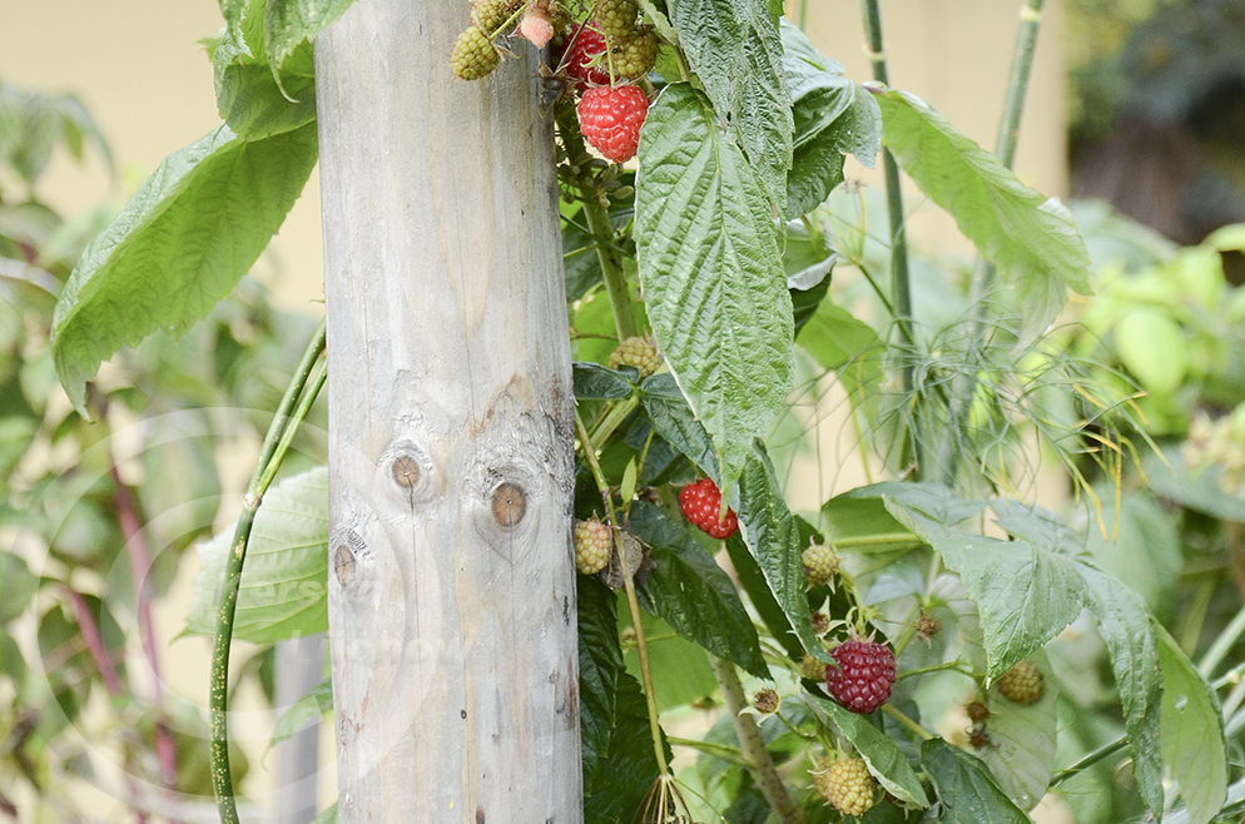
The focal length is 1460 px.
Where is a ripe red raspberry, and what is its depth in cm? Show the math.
Location: (613, 120)
Opposite edges: (611, 87), (615, 162)
Size in pixels = √((615 - 611)² + (162 - 87)²) = 75 px
Physical size ≈ 1.9 cm
Distance from the camera = focal length · physical size / size in pixels = 1460 · 1.9 / 75 = 37.0 cm
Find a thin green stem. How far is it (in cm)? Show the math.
Location: (628, 587)
Opposite edges: (578, 410), (668, 770)
Size in pixels = √((668 - 578)² + (770 - 410)²) = 371 px
Physical size ≈ 10.9 cm
Distance from the camera = focal length · physical size / size in pixels = 1460 · 10.9 / 371 = 42.9 cm
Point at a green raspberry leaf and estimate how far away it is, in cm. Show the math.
Location: (710, 274)
Opposite edges: (673, 87), (733, 492)
Size in pixels = √((733 - 673)² + (492 - 87)²) = 409 px
Physical size ≈ 9.9 cm
Distance from the camera = focal length · physical size / size in pixels = 1460 · 9.9 / 409 = 35.3 cm
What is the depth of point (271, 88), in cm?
42.0
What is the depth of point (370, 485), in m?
0.386
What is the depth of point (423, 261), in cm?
38.3
